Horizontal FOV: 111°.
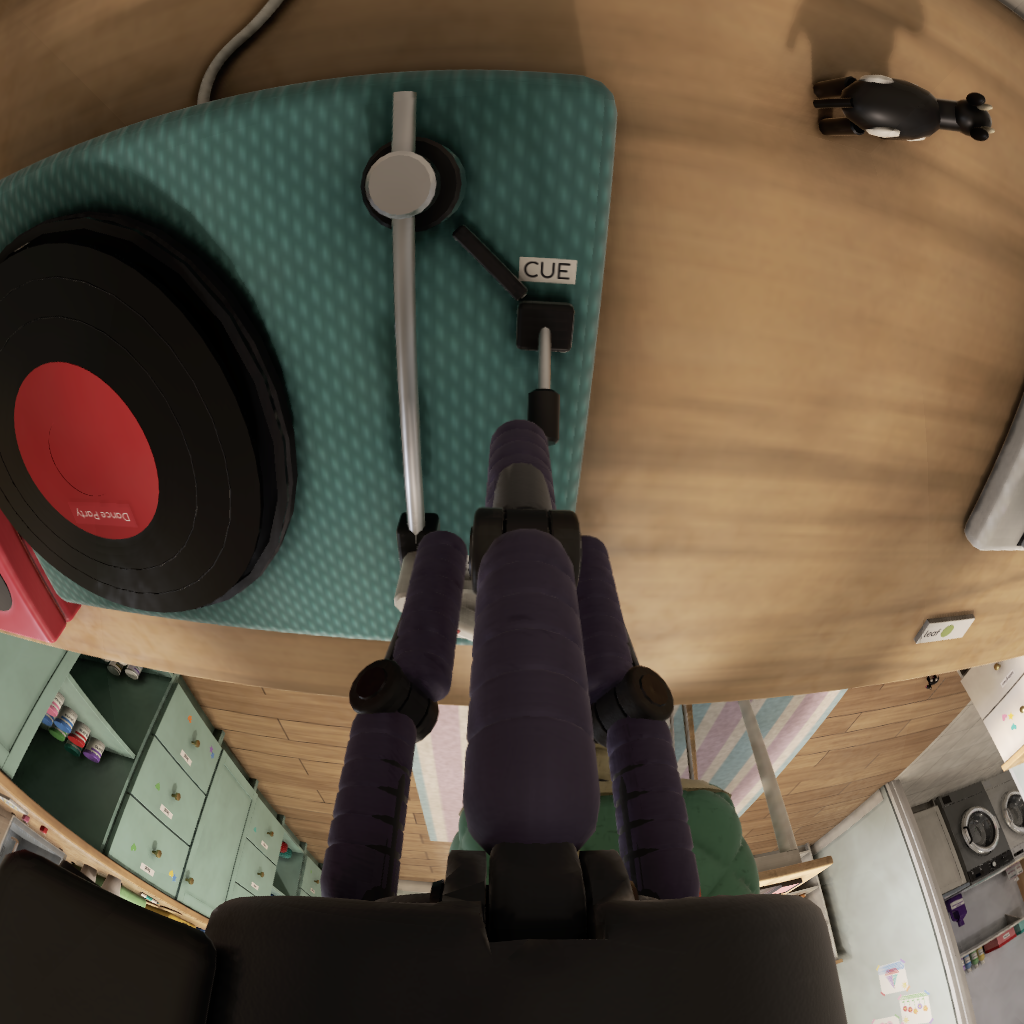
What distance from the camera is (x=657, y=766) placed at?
0.09 m

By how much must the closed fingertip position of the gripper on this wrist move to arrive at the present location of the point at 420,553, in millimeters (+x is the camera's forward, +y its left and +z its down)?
(6, 25, 2)

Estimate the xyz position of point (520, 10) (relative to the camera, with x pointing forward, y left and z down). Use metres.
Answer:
(0.144, -0.003, -0.200)

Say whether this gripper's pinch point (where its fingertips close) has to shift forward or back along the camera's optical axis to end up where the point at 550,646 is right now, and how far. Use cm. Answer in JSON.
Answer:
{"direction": "back", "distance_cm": 7.4}

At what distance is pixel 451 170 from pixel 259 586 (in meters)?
0.20

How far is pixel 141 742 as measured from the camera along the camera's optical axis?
4.276 feet

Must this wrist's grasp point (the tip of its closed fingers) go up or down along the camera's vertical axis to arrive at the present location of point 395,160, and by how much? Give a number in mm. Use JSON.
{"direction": "up", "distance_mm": 94}

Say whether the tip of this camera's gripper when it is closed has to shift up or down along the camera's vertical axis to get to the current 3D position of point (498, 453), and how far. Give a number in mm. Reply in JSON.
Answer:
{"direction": "up", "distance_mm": 21}

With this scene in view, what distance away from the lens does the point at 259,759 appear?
199.5cm

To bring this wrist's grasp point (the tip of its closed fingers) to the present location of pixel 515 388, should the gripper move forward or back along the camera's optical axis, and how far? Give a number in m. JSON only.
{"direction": "forward", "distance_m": 0.048}

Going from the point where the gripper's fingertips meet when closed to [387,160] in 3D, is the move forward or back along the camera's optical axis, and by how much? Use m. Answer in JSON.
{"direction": "back", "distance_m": 0.024}

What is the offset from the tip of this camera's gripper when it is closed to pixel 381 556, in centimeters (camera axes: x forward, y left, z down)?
(9.2, 5.7, 1.1)

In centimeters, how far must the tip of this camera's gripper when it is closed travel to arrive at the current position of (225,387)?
10.9

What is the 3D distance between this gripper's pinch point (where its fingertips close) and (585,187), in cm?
11.0

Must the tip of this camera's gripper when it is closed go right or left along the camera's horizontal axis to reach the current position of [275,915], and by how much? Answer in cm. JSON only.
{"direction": "left", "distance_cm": 2.1}

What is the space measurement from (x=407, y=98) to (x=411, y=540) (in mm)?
134

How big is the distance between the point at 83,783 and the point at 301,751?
934mm

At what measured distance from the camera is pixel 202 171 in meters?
0.13

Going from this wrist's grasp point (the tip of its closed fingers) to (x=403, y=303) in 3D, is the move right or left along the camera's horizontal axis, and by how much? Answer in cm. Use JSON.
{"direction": "left", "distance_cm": 2.9}

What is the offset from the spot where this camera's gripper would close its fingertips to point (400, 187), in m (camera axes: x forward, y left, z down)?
(-0.020, 0.028, -0.088)
